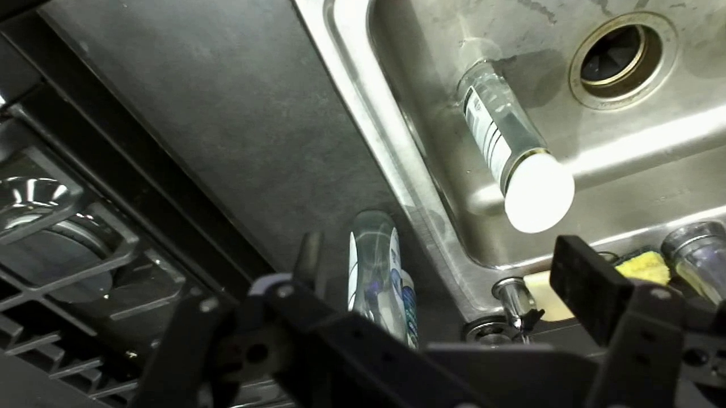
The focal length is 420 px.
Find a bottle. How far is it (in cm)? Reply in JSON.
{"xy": [535, 182], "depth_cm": 32.2}
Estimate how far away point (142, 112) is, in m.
0.38
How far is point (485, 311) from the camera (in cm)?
55.2
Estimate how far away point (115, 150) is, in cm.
35.5
